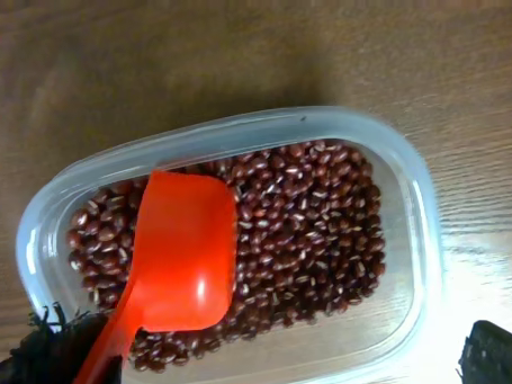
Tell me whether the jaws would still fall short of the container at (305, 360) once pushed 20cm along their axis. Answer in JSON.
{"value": false}
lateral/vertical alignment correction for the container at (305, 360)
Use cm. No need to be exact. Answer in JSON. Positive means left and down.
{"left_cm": -1, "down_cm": 12}
